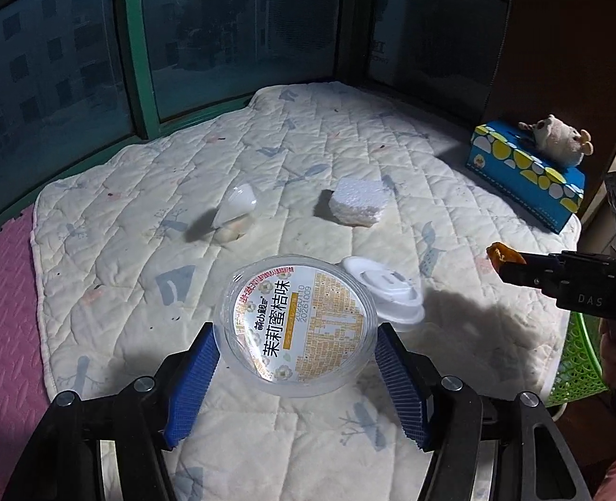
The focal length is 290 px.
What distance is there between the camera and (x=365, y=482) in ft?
0.518

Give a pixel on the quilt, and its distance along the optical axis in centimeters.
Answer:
[461, 179], 44.0 centimeters

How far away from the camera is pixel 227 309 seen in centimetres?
12.1

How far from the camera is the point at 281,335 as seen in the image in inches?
4.64

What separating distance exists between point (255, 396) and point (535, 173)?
49.3cm

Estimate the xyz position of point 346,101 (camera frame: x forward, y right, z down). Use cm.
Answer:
(63.3, 9.6, -35.9)

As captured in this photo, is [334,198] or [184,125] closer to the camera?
[334,198]

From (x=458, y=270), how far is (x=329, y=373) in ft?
0.832

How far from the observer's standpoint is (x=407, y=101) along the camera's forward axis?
2.354 ft

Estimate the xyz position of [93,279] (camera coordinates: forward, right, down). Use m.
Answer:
(0.257, -0.238, 0.032)

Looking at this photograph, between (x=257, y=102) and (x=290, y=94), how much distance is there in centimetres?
8.9

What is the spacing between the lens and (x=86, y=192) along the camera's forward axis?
36.4 centimetres

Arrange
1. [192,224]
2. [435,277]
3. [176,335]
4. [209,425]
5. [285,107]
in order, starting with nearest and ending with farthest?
[209,425]
[176,335]
[435,277]
[192,224]
[285,107]

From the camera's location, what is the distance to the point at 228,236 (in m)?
0.319

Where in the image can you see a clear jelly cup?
(299, 329)

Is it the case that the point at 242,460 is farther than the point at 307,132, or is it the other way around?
the point at 307,132

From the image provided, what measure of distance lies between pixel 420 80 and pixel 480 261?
2.152 feet

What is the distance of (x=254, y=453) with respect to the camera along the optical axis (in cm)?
17.1

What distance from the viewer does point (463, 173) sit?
0.448 meters
